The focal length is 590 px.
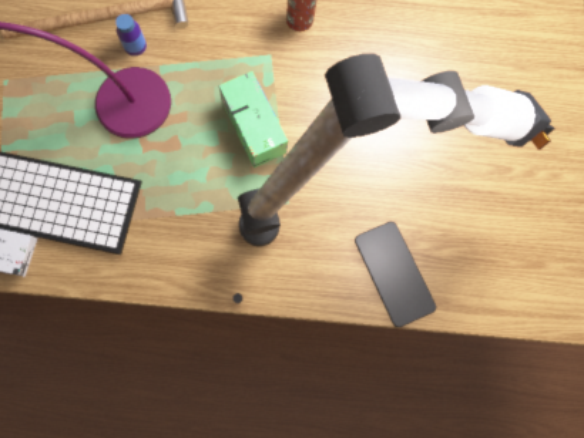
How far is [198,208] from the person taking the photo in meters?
1.020

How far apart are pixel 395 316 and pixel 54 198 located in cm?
59.9

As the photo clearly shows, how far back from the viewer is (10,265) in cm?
96.0

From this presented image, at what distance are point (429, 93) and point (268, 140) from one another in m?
0.419

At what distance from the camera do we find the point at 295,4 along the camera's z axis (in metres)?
0.996

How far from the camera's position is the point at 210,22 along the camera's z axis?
108.5 cm

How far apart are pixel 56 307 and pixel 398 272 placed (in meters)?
1.114

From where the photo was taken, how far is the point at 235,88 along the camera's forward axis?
0.987 meters

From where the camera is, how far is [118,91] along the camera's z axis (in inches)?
40.64

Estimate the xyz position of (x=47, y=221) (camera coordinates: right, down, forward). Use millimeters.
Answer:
(-411, 3, 986)

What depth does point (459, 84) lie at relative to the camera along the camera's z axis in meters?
0.672

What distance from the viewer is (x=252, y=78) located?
3.253ft

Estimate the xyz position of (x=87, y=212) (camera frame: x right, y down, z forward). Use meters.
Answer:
(-0.346, -0.012, 0.992)

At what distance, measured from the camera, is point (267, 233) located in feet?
3.221

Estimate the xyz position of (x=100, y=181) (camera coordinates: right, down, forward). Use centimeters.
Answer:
(-32.9, -6.5, 100.3)
